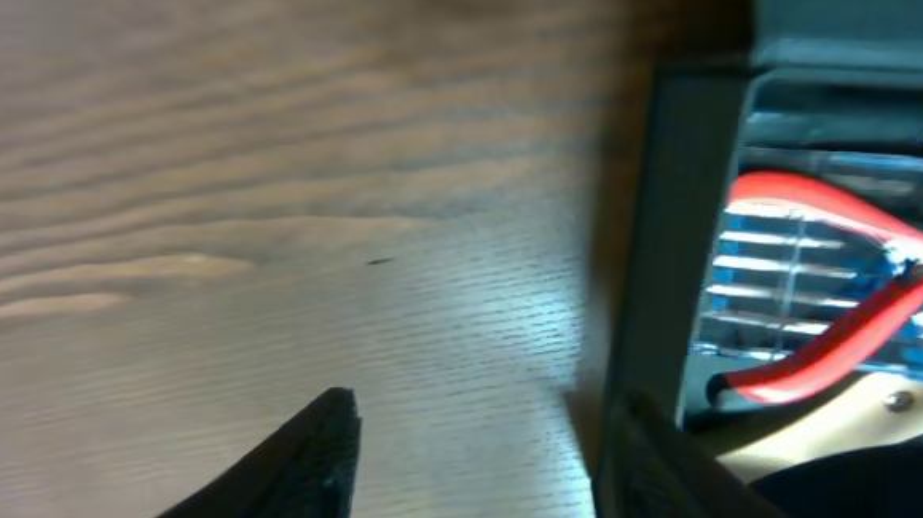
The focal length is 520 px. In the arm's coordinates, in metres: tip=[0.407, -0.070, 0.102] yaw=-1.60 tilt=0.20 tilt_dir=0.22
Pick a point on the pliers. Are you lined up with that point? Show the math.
Pliers: at (869, 329)
Where the gripper would land: (497, 248)
Offset right in the image ≈ 0.118 m
Offset up in the image ≈ -0.013 m
Image right, in the arm's axes = (cos(yaw), sin(yaw)) = (cos(-1.60), sin(-1.60)) = (-0.029, -1.000)
Image up, in the arm's axes = (-sin(yaw), cos(yaw)) = (1.000, -0.029)
Move = offset right × image right + offset up × image up = 0.118 × (-0.029, -1.000) + (-0.013) × (1.000, -0.029) = (-0.016, -0.118) m
Goal = tip + move = (0.407, -0.070) + (-0.016, -0.118) = (0.391, -0.188) m
Distance to move = √((-0.016)² + (-0.118)²) = 0.119 m
Lined up (within 0.02 m)? 0.119 ≥ 0.02, so no
